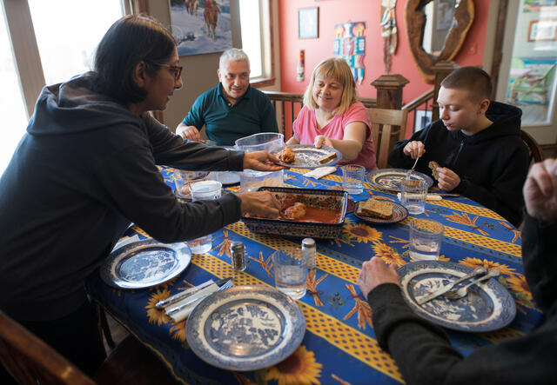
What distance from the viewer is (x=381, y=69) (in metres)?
5.31

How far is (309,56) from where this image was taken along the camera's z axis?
589 cm

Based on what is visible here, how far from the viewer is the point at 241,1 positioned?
17.5ft

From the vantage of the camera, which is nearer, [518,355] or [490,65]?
[518,355]

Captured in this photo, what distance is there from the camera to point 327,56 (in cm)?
580

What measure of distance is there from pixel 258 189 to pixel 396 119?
4.45ft

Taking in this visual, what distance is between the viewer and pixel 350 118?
7.45 ft

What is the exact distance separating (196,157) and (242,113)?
1.26 metres

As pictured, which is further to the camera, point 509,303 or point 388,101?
point 388,101

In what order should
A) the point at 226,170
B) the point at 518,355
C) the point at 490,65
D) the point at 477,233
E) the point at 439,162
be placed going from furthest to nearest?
the point at 490,65, the point at 439,162, the point at 226,170, the point at 477,233, the point at 518,355

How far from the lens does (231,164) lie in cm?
161

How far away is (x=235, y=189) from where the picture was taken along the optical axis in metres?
1.73

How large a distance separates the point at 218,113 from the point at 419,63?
3.42m

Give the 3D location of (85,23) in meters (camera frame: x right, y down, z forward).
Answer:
(-1.57, -1.38, 2.92)

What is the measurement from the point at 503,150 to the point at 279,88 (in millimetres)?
4939

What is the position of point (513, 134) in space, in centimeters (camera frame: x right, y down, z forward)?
(117, -29, 178)

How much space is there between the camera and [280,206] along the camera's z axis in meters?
1.36

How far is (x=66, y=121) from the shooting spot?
3.17ft

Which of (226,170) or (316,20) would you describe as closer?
(226,170)

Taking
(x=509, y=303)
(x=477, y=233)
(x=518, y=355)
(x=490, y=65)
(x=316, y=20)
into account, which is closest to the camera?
(x=518, y=355)

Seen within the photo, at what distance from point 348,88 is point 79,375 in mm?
2136

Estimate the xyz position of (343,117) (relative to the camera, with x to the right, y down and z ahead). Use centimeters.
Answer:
(42, -48, 232)

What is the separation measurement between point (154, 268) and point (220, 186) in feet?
1.44
